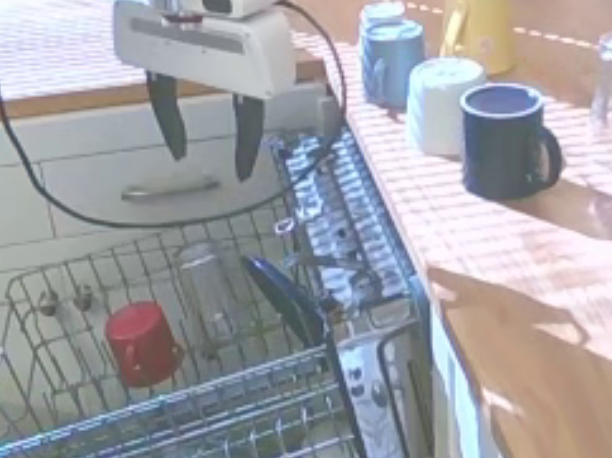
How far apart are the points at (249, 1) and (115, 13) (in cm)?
17.8
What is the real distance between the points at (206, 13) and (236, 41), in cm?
3.6
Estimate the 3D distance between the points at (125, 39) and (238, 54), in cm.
14.5
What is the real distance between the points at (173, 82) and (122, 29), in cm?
7.0
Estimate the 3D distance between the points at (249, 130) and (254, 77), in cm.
7.0
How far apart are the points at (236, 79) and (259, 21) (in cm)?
6.5
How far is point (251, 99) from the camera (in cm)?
91.1
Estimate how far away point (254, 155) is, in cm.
95.3
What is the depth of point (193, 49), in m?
0.912
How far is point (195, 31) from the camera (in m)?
0.906
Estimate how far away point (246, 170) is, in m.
0.951
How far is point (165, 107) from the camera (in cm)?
97.6
